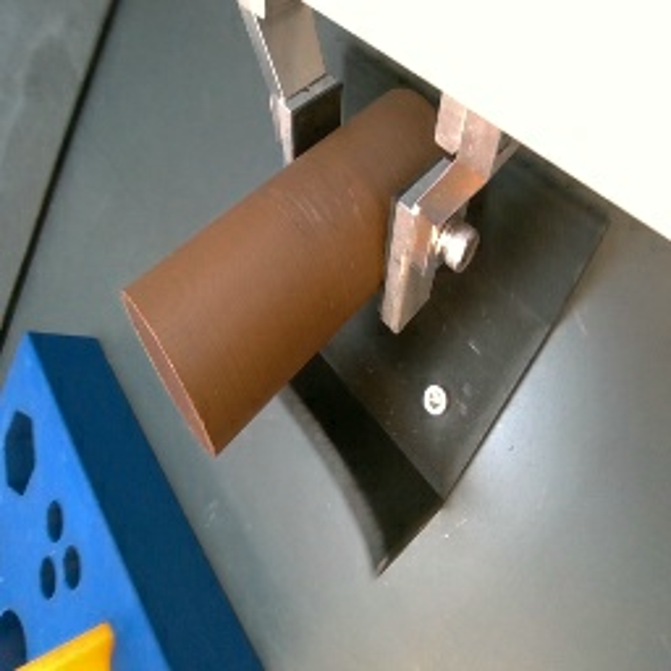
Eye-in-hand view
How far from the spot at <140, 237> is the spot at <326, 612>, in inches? They're about 9.1 inches apart.
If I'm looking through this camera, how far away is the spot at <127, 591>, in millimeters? 211 millimeters.
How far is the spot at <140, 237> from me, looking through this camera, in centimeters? 30.1 centimeters from the camera.
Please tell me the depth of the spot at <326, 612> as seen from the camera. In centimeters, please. 21.0 centimeters, roughly.
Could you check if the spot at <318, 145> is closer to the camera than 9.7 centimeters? No
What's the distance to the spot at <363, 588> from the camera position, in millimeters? Its depth is about 201 millimeters.
